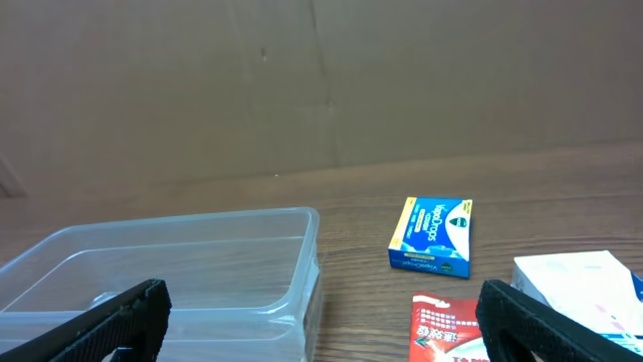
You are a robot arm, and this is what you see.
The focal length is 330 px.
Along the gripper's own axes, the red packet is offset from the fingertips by 0.098 metres to the right, 0.140 metres down and 0.108 metres forward.
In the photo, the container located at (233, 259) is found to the left of the gripper.
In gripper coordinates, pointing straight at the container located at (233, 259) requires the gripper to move down.
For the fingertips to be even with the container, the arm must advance 0.219 metres.
